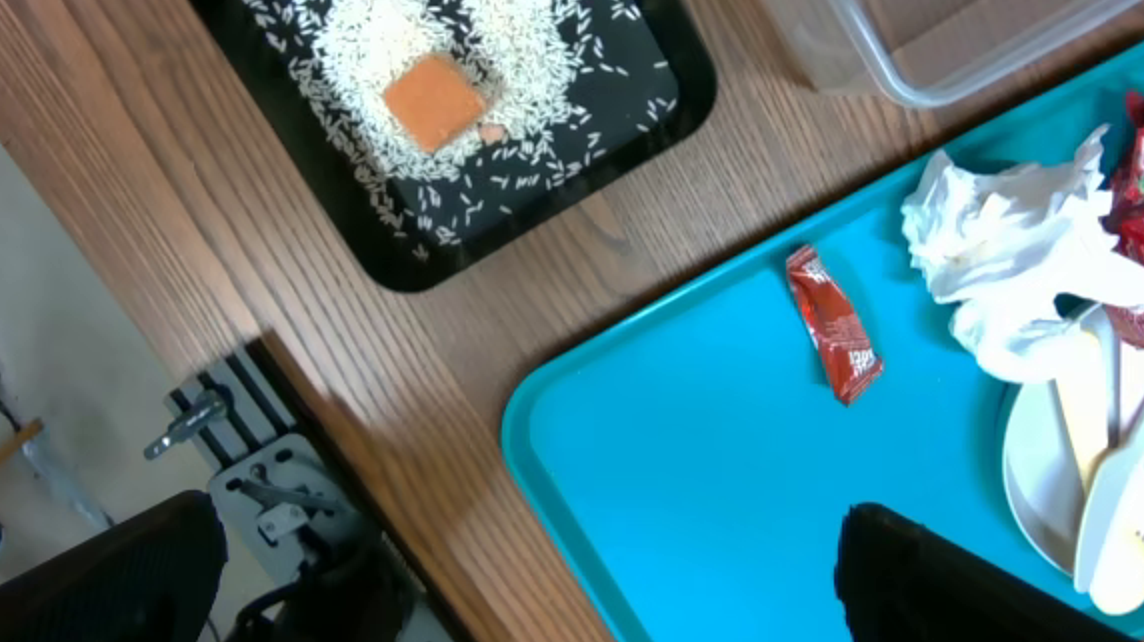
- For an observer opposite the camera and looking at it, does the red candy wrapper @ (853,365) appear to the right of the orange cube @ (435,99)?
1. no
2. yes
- 1
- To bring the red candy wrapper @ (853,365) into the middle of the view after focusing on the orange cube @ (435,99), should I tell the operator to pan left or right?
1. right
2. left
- 1
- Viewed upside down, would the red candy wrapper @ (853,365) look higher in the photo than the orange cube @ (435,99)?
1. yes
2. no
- 1
